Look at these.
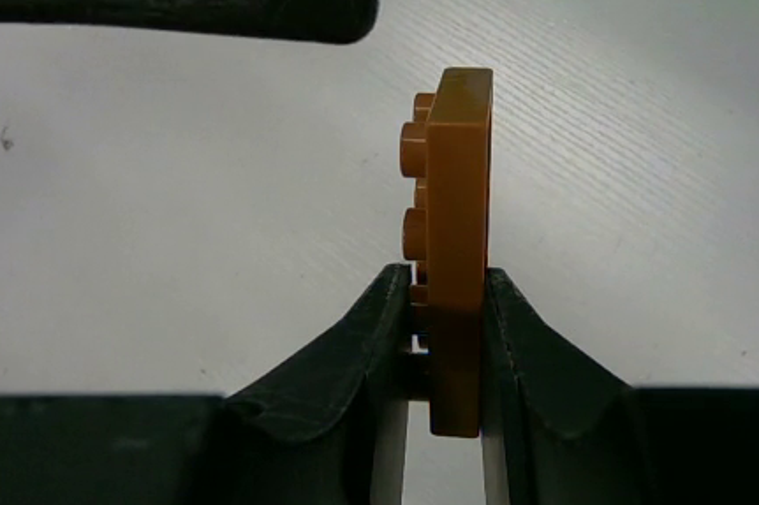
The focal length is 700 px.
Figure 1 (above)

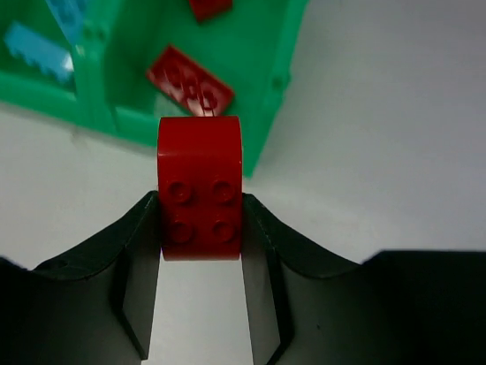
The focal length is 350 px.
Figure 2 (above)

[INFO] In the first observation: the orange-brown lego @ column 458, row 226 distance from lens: 4 in.
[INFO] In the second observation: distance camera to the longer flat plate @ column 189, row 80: 10 in.
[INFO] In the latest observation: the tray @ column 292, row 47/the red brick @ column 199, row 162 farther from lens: The tray.
